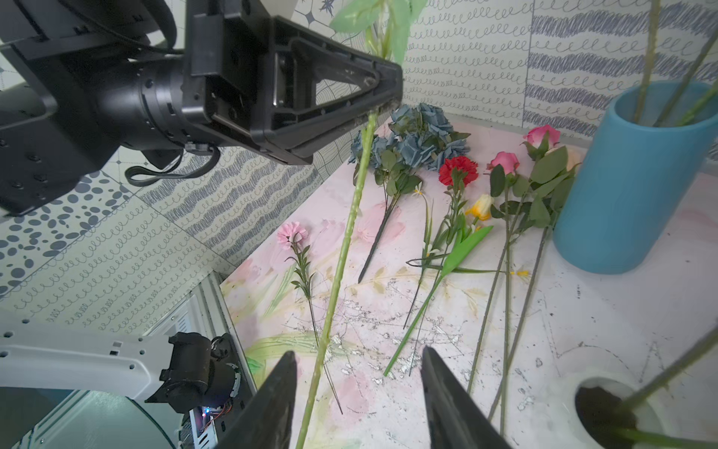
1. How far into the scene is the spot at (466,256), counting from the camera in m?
0.415 meters.
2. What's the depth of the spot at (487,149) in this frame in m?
0.555 meters.
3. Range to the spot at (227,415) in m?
0.427 meters.
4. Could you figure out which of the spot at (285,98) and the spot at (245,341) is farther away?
The spot at (245,341).
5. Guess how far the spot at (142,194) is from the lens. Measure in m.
0.523 meters.
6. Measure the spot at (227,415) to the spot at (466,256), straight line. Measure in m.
0.475 meters.
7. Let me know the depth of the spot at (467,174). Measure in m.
0.495 meters.
